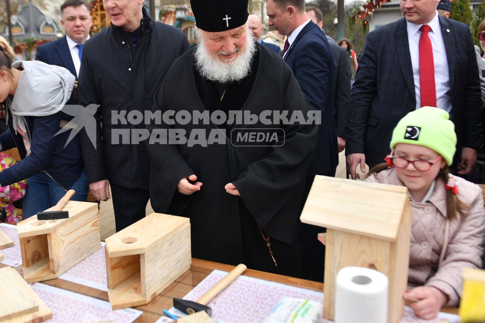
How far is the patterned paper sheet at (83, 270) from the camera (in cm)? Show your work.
Edges: (102, 241), (102, 291)
Physical span across the view ~ 19.6 cm
Apparent span = 291 - 241 = 50 px
Focal length ~ 440 px
Depth = focal length * physical span / apparent span = 440 * 19.6 / 50 = 172.5 cm
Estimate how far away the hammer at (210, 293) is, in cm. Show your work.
Edges: (173, 306), (247, 268)
Physical span across the view ~ 27.3 cm
Apparent span = sqrt((247 - 173)**2 + (306 - 268)**2) = 83 px
Depth = focal length * physical span / apparent span = 440 * 27.3 / 83 = 144.7 cm
